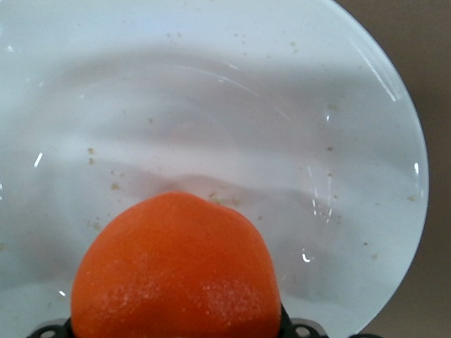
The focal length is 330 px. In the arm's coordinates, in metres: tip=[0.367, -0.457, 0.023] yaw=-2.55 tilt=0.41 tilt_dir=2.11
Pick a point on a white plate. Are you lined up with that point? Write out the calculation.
White plate: at (186, 94)
Spot straight below the gripper: (187, 265)
Gap right in the image: about 0.003 m
Gap up in the image: about 0.096 m
Image right, in the arm's axes = (cos(yaw), sin(yaw)) = (cos(-2.55), sin(-2.55)) = (-0.830, -0.558)
Image up, in the arm's axes = (-sin(yaw), cos(yaw)) = (0.558, -0.830)
Move = gap right * image right + gap up * image up = 0.003 * (-0.830, -0.558) + 0.096 * (0.558, -0.830) = (0.051, -0.081) m
Target = tip + move = (0.367, -0.457) + (0.051, -0.081) = (0.418, -0.538) m
Length of the move = sqrt(0.051^2 + (-0.081)^2) = 0.096 m
Lined up (within 0.02 m)? 0.096 >= 0.02, so no
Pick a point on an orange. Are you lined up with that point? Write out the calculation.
Orange: at (175, 286)
Spot straight below the gripper: (187, 265)
Gap right in the image: about 0.003 m
Gap up in the image: about 0.057 m, ignoring height (the point only appears below the landing spot because of the viewpoint)
Image right, in the arm's axes = (cos(yaw), sin(yaw)) = (cos(-2.55), sin(-2.55)) = (-0.830, -0.558)
Image up, in the arm's axes = (-sin(yaw), cos(yaw)) = (0.558, -0.830)
Move = gap right * image right + gap up * image up = 0.003 * (-0.830, -0.558) + 0.057 * (0.558, -0.830) = (0.029, -0.049) m
Target = tip + move = (0.367, -0.457) + (0.029, -0.049) = (0.396, -0.506) m
Length of the move = sqrt(0.029^2 + (-0.049)^2) = 0.057 m
Lined up (within 0.02 m)? 0.057 >= 0.02, so no
